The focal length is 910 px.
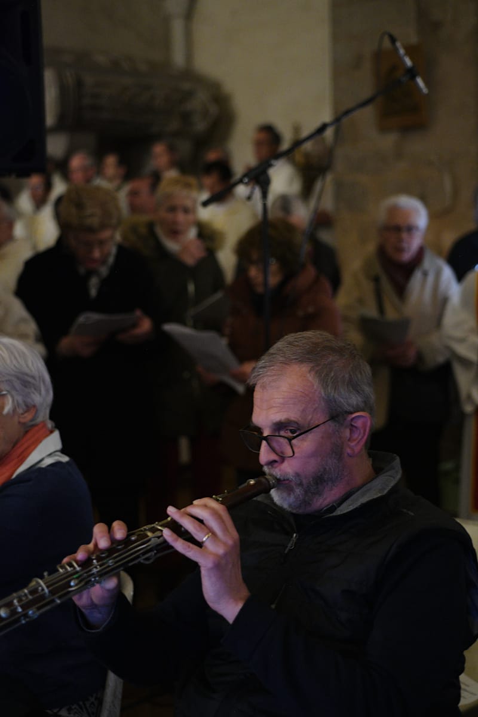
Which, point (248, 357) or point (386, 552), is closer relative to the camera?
point (386, 552)

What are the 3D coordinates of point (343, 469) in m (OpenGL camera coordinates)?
(0.19, -0.20, -1.68)

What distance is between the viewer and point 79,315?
3.67 meters

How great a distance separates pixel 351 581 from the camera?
1.57 m

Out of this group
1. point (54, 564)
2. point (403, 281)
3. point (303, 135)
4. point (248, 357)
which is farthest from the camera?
point (303, 135)

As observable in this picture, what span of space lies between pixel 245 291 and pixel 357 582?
2.16 meters

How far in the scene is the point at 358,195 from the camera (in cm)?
581

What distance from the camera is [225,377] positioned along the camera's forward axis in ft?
11.5

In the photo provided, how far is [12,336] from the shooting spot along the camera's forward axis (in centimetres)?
372

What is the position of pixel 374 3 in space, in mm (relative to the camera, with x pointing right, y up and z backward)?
(822, 2145, -5488)

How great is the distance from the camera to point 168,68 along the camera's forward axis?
8.95 meters

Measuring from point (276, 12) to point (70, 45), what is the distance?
6.48 ft

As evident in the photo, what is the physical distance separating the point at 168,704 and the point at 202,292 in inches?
75.5

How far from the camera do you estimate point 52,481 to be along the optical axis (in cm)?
199

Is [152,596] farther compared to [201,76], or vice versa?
[201,76]

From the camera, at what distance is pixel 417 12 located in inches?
211

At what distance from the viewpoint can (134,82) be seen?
833cm

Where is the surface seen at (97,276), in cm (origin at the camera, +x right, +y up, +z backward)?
(-58, 33, -369)

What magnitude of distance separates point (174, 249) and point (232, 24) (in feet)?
18.0

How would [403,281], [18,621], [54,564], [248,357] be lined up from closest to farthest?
[18,621], [54,564], [248,357], [403,281]

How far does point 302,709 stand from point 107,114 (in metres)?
7.50

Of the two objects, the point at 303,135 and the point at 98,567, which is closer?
the point at 98,567

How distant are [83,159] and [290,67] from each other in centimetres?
275
